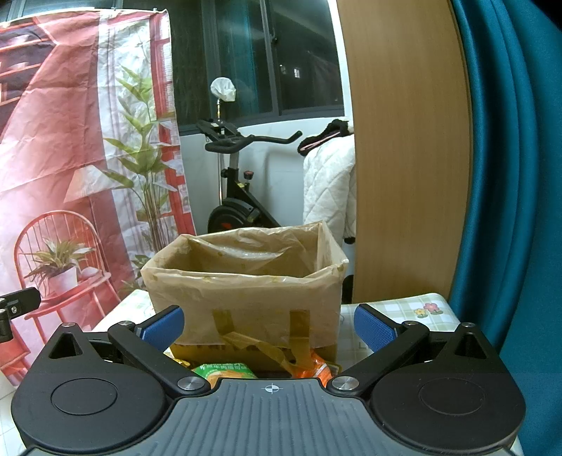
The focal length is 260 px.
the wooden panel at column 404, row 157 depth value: 61.3 cm.
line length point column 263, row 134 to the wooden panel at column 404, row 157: 117.5 cm.
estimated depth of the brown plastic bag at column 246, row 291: 37.4 cm.
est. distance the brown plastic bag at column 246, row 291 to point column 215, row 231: 142.8 cm.
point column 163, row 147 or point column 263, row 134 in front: Point column 163, row 147.
